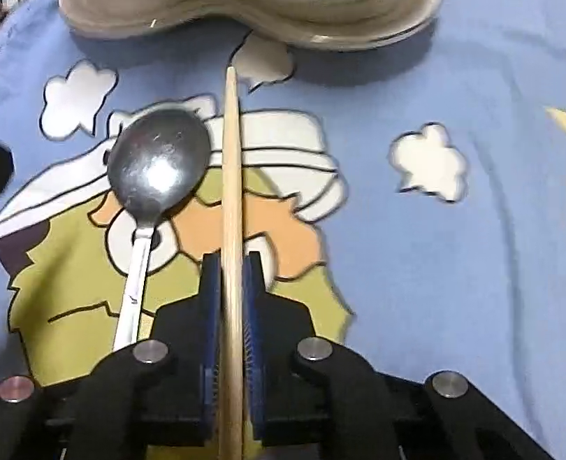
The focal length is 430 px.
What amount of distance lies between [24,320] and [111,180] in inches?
2.52

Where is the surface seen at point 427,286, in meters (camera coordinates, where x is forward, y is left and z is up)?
(0.137, -0.048, -0.020)

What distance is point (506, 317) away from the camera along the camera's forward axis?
0.130 m

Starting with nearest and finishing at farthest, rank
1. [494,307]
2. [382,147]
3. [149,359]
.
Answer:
[149,359], [494,307], [382,147]

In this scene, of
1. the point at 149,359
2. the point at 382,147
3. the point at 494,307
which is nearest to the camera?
the point at 149,359

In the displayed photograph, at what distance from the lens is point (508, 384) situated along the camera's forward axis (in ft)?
0.397

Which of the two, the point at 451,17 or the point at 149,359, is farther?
the point at 451,17

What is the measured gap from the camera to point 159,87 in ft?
0.575

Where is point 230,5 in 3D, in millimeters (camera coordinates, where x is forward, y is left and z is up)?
(161, 20, 93)

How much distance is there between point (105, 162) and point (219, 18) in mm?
87

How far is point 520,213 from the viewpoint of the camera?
5.65 inches

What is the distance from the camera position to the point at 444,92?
0.539 ft

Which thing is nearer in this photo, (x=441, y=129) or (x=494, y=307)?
(x=494, y=307)

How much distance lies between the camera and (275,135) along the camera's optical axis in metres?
0.162

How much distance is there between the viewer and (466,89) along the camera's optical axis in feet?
0.537

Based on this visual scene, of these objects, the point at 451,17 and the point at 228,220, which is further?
the point at 451,17

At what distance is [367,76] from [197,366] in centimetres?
13.7

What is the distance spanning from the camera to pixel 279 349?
8.7 centimetres

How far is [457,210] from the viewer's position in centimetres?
14.6

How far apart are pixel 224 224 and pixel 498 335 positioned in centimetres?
9.8

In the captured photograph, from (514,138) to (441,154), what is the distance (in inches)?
1.38

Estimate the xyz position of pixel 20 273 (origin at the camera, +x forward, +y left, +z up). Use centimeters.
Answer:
(14.2, 9.8, -2.0)

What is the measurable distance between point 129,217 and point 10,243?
0.053m
